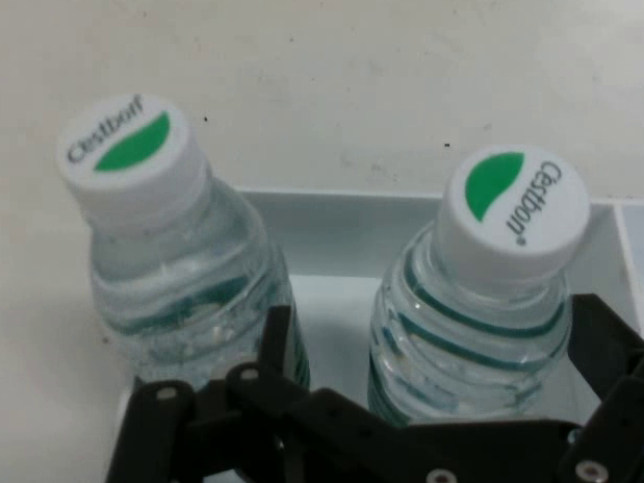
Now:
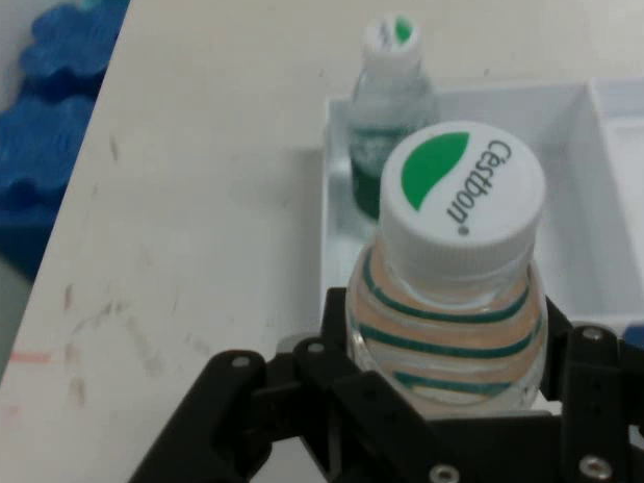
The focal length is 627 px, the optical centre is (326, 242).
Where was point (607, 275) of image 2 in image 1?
out of view
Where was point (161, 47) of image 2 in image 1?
out of view
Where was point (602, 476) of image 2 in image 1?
on the gripper
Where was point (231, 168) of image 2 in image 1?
[28, 245]
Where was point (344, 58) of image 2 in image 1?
[243, 82]
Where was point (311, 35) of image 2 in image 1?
[200, 41]
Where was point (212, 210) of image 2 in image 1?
out of view
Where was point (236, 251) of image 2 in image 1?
out of view
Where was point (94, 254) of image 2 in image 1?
out of view
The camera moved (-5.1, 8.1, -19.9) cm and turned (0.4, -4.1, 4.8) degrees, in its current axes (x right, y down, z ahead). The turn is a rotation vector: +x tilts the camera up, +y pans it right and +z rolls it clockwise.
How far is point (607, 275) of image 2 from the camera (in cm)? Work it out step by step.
In image 1: out of view, so can't triangulate
Depth ≈ 41.3 cm
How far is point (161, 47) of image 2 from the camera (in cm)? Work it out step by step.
In image 1: out of view, so can't triangulate
Depth ≈ 64.8 cm
